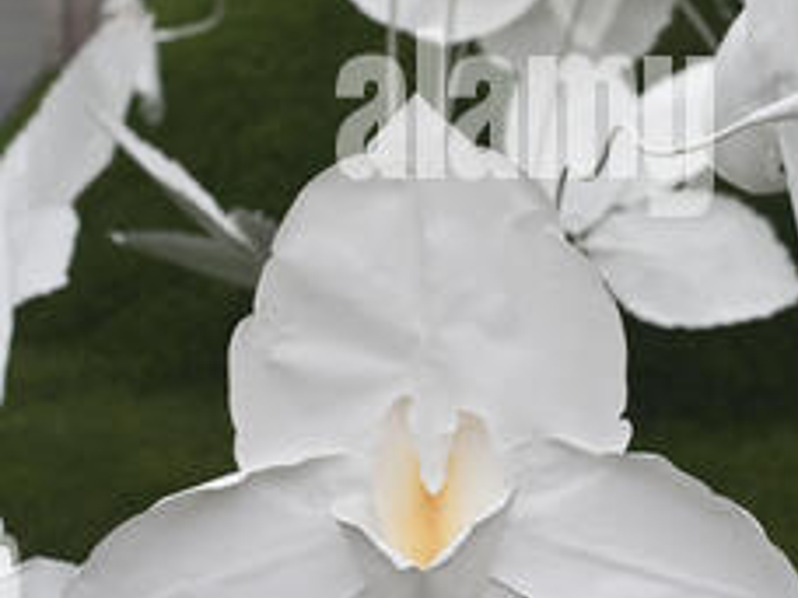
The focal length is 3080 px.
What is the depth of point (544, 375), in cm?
320.8
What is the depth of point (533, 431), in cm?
323.5
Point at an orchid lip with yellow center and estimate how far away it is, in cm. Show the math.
Position in the image: (432, 491)
Endpoints: (400, 561), (467, 414)
Size in the image = √((467 − 400)² + (561 − 414)²) = 162 px
Physical size ≈ 16.9 cm
Depth = focal length × physical size / size in the image = 3080 × 16.9 / 162 = 321.3 cm
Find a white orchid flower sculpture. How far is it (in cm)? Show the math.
Position in the image: (428, 480)
Endpoints: (85, 564), (736, 508)
Size in the image = √((736 − 85)² + (564 − 508)²) = 653 px
Physical size ≈ 68.1 cm
Depth = focal length × physical size / size in the image = 3080 × 68.1 / 653 = 321.2 cm
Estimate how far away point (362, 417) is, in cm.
324.7
